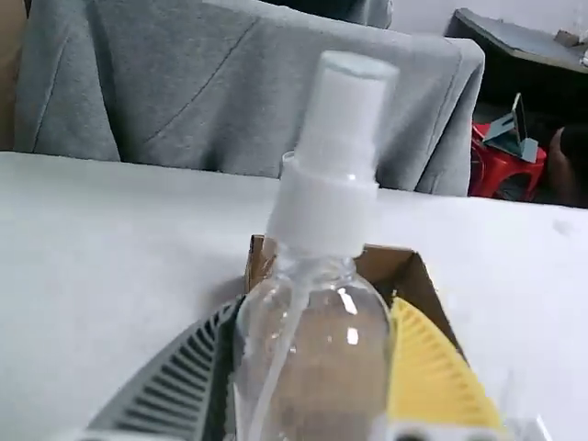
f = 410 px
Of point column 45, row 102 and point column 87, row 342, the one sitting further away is point column 45, row 102.
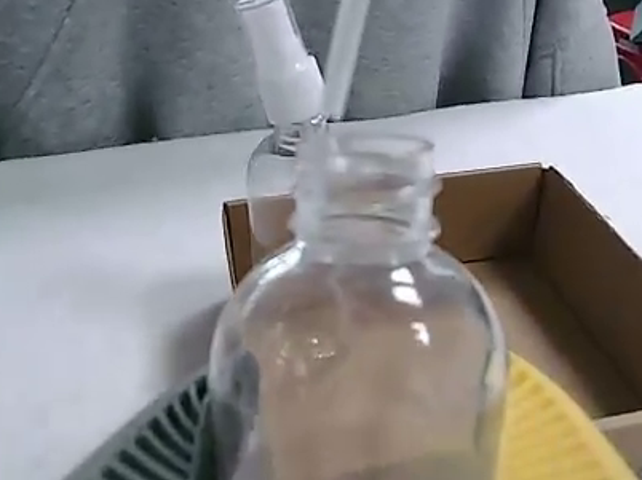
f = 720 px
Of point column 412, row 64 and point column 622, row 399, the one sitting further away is point column 412, row 64.
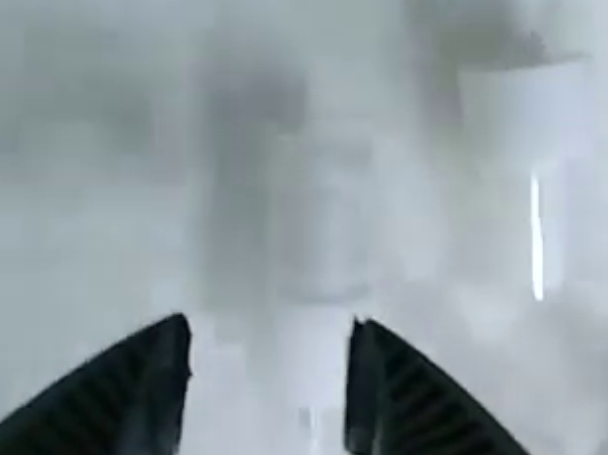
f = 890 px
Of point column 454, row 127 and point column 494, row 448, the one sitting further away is point column 454, row 127.
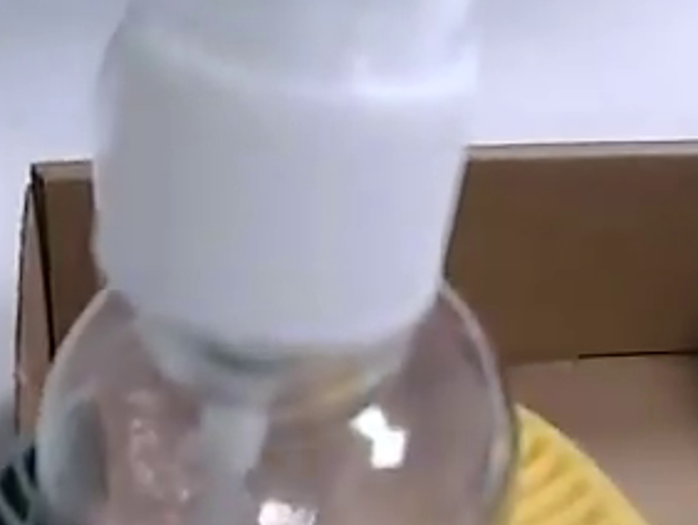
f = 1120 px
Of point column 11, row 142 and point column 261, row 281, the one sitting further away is point column 11, row 142.
